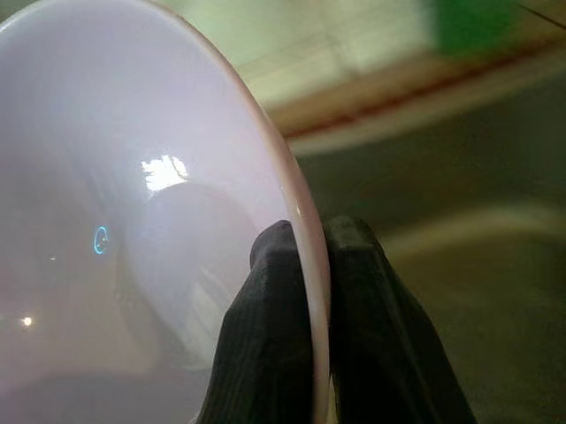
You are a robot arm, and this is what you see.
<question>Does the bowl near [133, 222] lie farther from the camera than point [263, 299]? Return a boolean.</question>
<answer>true</answer>
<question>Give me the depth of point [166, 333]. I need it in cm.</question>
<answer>12.4</answer>
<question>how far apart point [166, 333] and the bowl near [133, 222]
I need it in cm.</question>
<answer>4.2</answer>
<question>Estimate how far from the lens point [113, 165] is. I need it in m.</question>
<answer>0.128</answer>
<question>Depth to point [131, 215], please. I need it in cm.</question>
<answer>13.2</answer>
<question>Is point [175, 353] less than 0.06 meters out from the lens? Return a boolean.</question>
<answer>false</answer>
